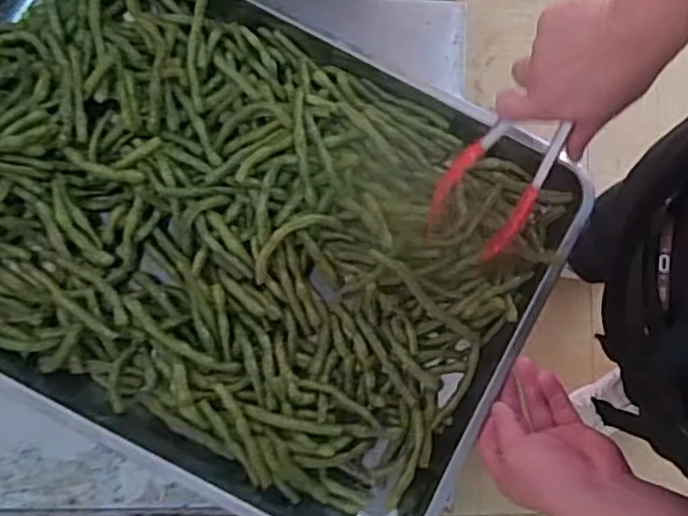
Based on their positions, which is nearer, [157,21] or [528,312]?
[528,312]

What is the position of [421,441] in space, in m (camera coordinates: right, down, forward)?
(0.067, 0.148, 0.579)

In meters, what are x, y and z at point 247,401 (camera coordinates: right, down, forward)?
(-0.069, 0.113, 0.602)

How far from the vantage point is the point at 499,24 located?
1334mm

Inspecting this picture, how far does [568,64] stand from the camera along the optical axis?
45.7cm

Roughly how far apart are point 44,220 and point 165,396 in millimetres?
175

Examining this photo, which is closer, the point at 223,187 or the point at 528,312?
the point at 528,312

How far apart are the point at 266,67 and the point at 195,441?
1.052ft

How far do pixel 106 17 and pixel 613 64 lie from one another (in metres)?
0.46

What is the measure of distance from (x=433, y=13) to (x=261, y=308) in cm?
31.4

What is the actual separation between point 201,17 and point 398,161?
8.40 inches

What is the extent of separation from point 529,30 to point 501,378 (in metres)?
0.97

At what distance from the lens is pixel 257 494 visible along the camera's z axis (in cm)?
58.5

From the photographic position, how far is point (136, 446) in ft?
1.97

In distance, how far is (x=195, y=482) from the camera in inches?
23.07

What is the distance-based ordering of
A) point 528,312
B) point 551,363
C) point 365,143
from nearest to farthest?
point 528,312 < point 365,143 < point 551,363

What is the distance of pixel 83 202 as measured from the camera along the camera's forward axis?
2.152 feet

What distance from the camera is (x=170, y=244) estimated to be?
25.54 inches

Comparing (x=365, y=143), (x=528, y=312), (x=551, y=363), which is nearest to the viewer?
(x=528, y=312)

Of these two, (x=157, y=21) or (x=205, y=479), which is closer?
(x=205, y=479)

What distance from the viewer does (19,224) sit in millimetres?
646

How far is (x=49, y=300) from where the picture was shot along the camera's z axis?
0.64m

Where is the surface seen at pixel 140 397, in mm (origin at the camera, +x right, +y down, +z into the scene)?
(-152, 109, 625)
